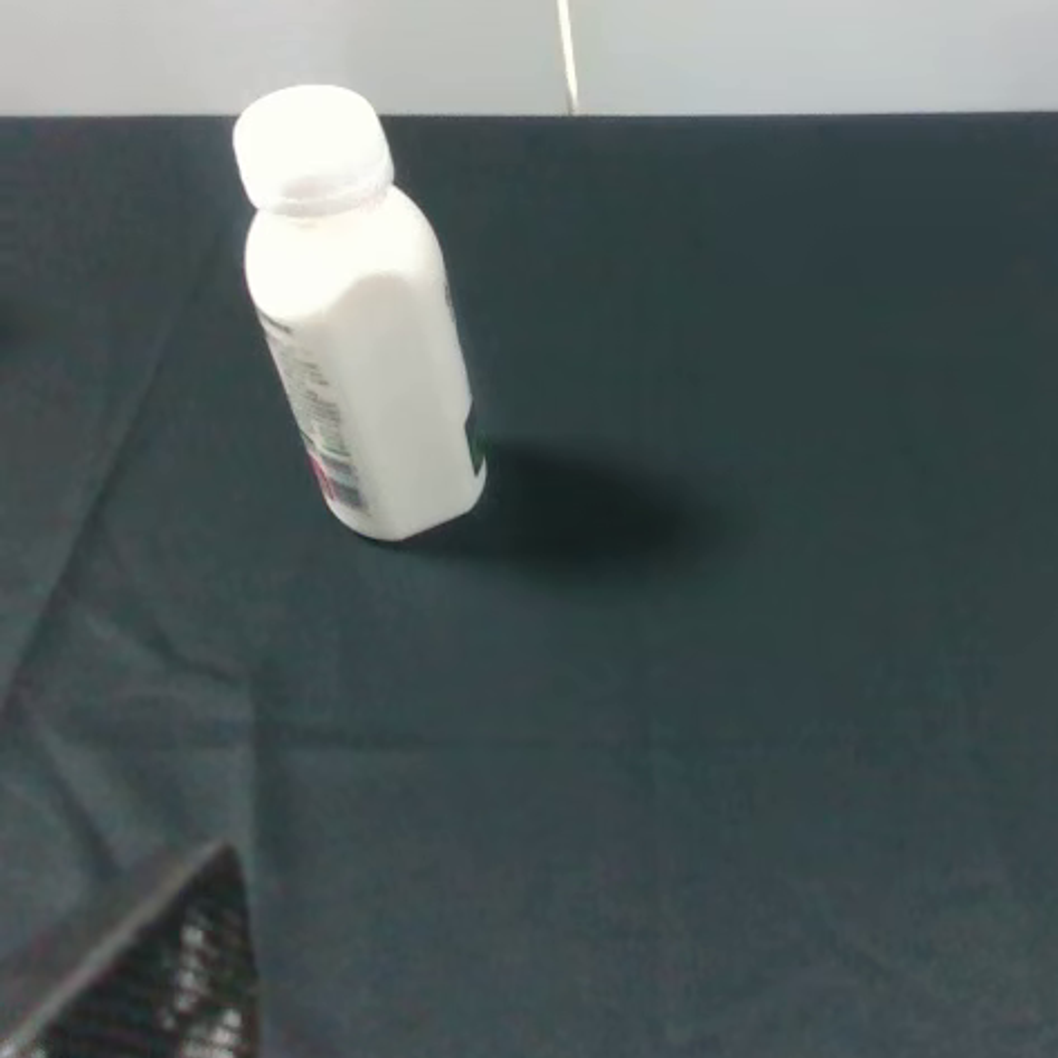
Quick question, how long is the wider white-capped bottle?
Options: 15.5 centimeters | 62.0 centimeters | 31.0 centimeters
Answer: 15.5 centimeters
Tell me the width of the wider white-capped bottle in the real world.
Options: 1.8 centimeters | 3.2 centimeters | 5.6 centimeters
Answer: 5.6 centimeters
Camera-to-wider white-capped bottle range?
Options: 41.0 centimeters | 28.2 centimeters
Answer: 41.0 centimeters
